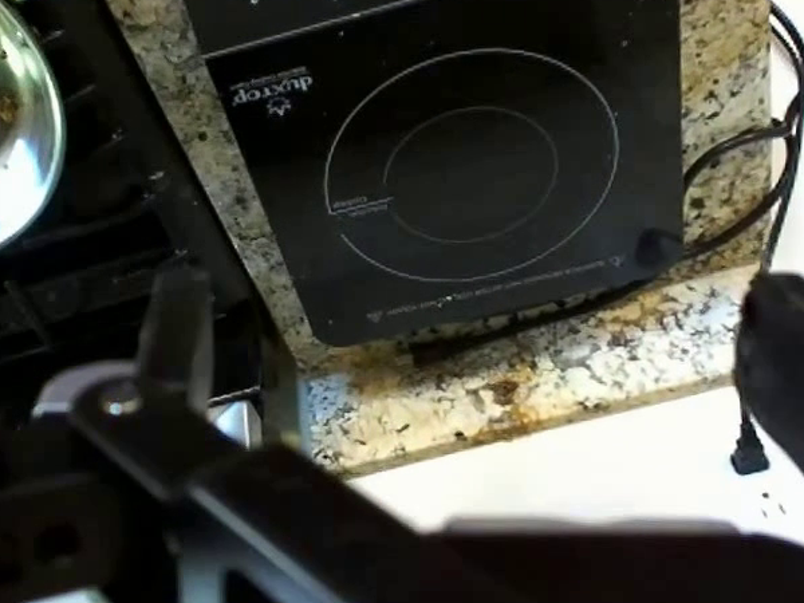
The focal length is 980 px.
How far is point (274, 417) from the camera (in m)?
0.81
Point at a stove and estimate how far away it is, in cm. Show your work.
Location: (436, 7)
Edges: (244, 157), (678, 28)
Apparent size = sqrt((678 - 244)^2 + (157 - 28)^2) = 453 px
Real size: about 28.9 cm
Distance = focal length * real size / apparent size = 980 * 28.9 / 453 = 62.5 cm
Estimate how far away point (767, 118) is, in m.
0.75
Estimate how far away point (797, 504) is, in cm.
70.9
